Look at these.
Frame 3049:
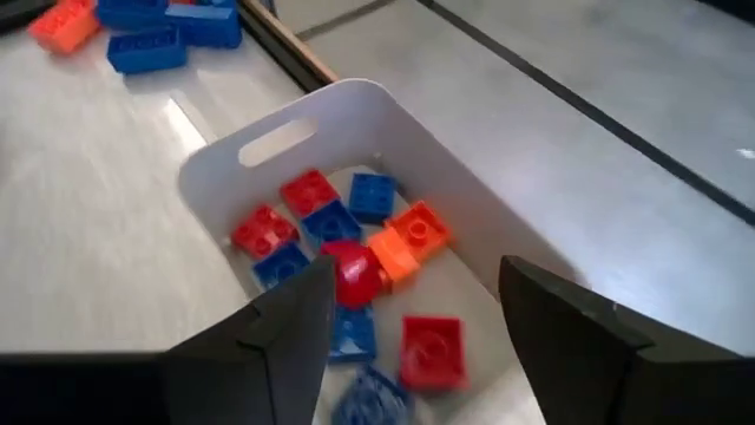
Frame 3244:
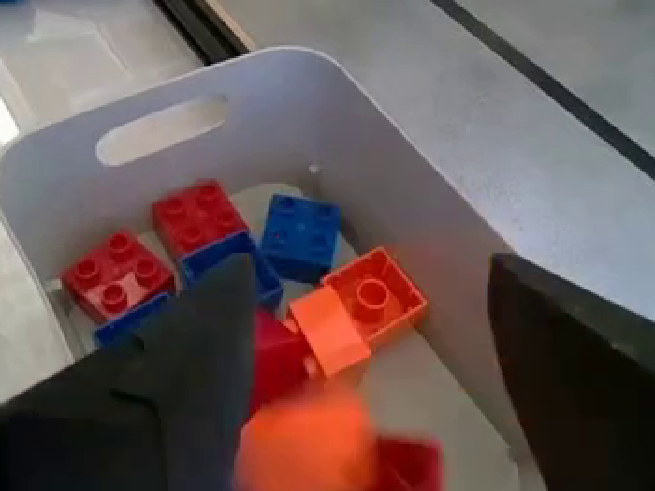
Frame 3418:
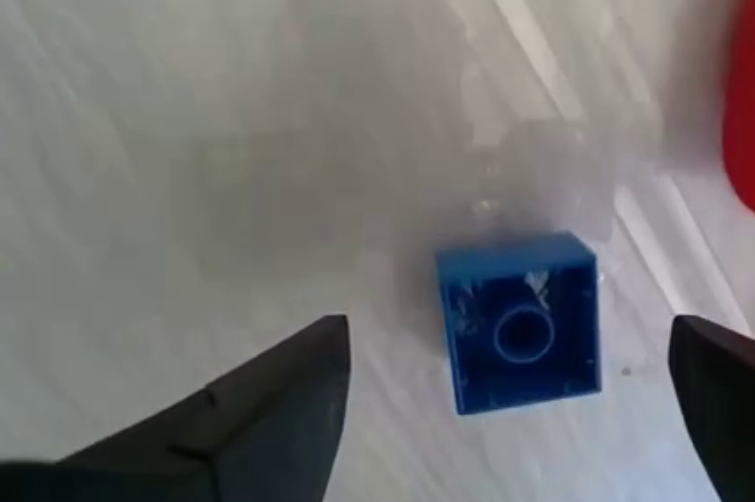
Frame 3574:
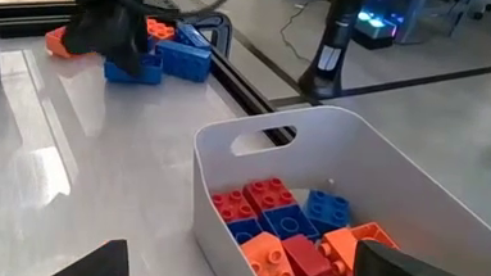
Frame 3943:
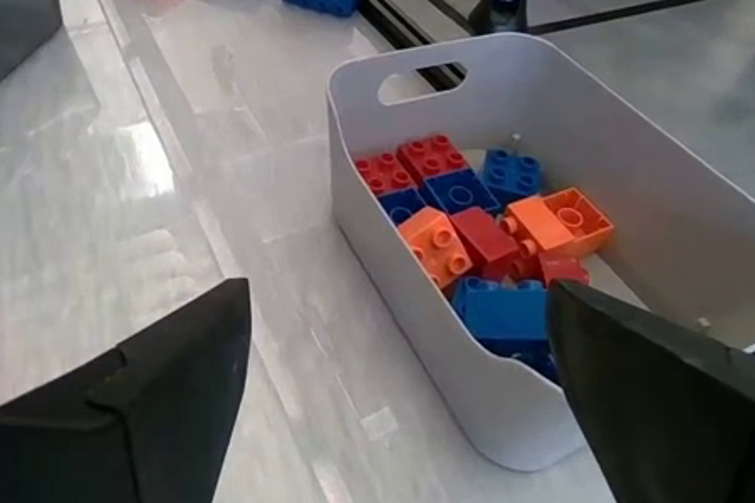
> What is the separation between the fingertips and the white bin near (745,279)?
20.3 centimeters
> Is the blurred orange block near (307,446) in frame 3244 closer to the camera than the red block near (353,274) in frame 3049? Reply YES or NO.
YES
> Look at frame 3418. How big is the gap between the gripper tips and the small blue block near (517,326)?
1.4 centimeters
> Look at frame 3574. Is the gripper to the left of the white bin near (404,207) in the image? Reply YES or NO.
YES
